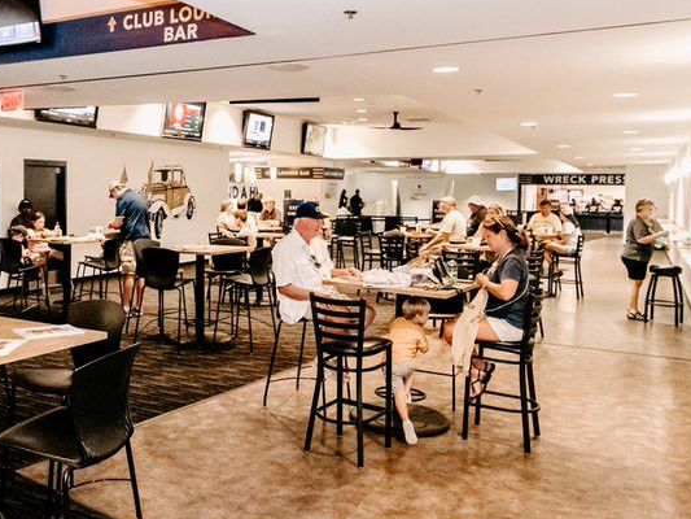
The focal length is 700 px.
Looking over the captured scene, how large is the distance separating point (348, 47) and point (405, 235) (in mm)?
7365

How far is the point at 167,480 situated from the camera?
384cm

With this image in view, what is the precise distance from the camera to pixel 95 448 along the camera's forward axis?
256cm

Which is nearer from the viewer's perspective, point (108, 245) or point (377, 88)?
point (377, 88)

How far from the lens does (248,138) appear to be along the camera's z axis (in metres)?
13.5

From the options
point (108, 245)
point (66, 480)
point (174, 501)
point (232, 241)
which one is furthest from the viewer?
point (232, 241)

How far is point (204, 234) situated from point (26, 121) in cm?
583

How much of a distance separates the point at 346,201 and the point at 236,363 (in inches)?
632

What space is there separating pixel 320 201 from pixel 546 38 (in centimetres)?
1723

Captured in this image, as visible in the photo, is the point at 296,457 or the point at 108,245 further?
the point at 108,245

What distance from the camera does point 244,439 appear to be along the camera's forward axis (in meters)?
4.58

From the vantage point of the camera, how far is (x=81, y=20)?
15.4 feet

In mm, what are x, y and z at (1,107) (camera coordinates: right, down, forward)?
(-3639, -1611, 6863)

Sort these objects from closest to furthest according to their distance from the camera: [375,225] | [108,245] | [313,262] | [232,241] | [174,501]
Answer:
[174,501] < [313,262] < [108,245] < [232,241] < [375,225]

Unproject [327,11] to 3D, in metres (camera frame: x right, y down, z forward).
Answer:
(-0.12, -1.41, 3.97)

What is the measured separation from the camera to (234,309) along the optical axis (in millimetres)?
7647

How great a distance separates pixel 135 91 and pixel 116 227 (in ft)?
7.98

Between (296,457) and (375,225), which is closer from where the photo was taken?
(296,457)

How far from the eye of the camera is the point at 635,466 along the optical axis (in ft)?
15.2

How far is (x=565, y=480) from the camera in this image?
171 inches

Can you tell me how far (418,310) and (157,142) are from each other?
8490 mm

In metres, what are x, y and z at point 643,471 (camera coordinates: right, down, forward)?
(1.67, 1.21, 4.55)

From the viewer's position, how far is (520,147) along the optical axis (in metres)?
15.5
